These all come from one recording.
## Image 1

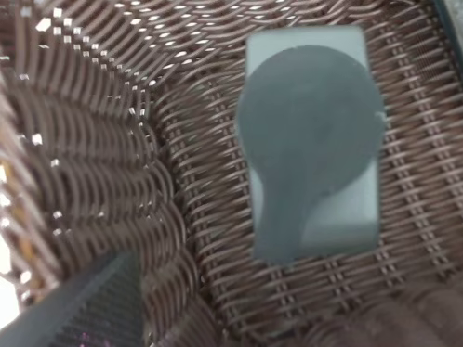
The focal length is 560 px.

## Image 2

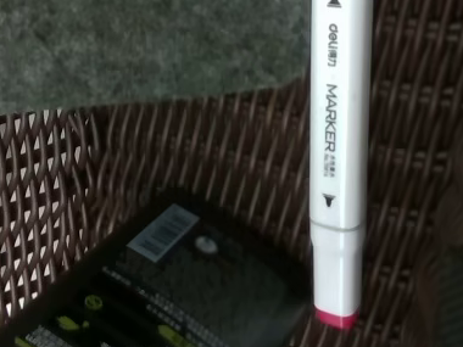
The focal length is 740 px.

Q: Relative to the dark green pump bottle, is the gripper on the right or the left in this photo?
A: right
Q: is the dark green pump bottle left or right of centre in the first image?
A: right
